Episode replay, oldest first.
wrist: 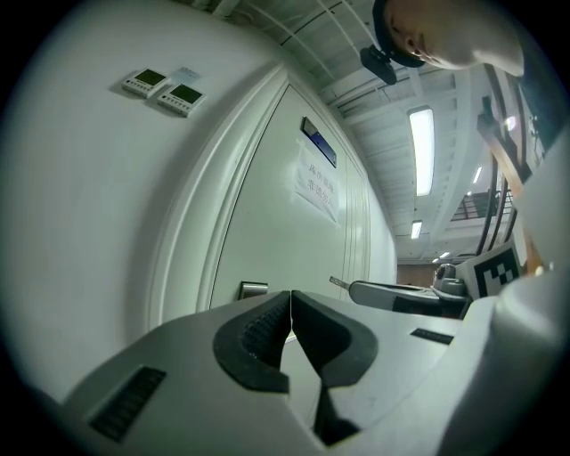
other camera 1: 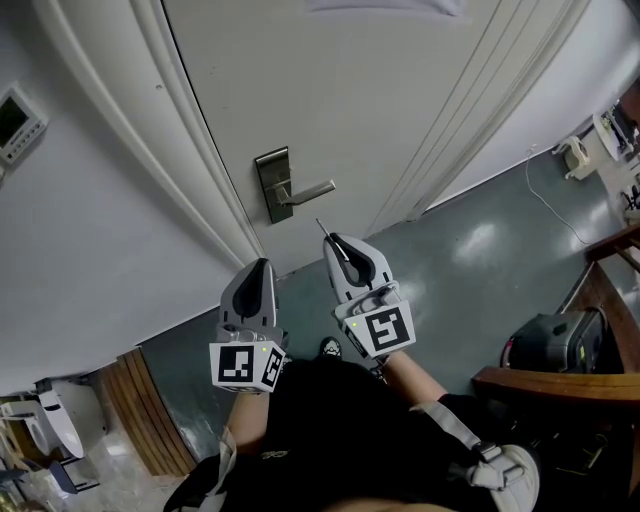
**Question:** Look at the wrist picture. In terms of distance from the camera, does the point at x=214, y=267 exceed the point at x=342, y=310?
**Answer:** Yes

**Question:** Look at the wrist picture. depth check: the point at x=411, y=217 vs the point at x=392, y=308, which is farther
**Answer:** point at x=411, y=217

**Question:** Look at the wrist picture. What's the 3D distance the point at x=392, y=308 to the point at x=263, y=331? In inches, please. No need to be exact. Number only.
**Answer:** 5

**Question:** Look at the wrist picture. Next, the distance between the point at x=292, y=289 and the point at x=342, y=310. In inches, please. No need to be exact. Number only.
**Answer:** 13

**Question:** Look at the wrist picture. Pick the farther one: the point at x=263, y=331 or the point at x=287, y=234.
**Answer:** point at x=287, y=234

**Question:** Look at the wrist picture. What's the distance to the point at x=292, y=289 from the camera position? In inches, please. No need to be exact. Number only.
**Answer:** 15

